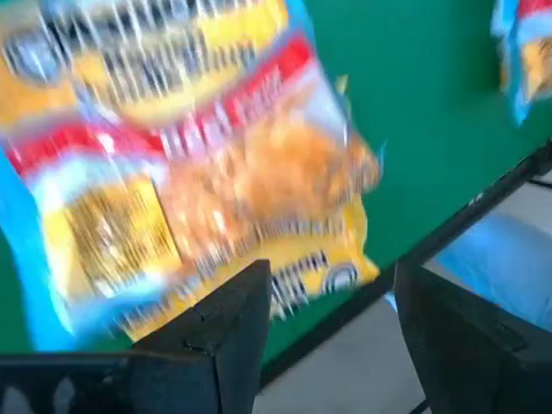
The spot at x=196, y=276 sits 6.7 inches from the camera.
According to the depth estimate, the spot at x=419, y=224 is 9.7 inches from the camera.
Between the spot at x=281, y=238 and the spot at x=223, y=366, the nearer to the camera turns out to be the spot at x=223, y=366.
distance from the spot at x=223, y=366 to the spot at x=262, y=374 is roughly 8.0 inches
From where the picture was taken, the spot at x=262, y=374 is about 9.7 inches away.
